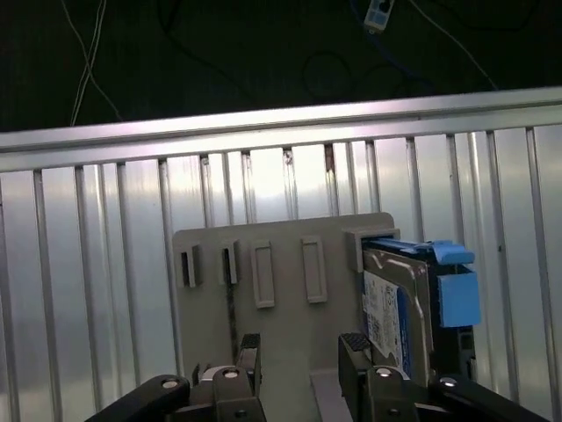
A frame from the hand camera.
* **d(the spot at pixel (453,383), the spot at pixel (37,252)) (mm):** 356
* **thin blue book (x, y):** no thin blue book visible
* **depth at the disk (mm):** 224
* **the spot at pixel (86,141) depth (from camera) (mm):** 331
